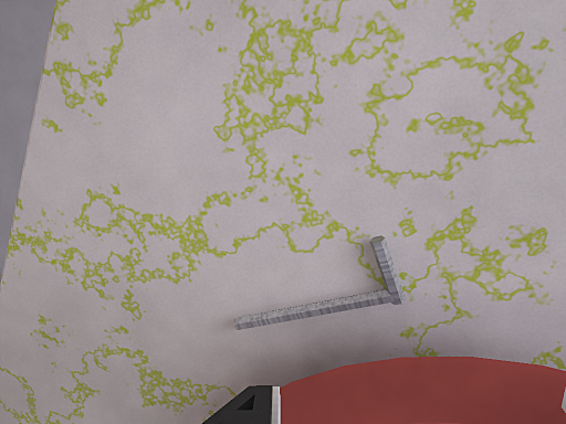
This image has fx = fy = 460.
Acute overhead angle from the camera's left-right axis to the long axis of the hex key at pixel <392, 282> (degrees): 21
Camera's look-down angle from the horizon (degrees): 63
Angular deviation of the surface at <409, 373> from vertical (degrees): 66
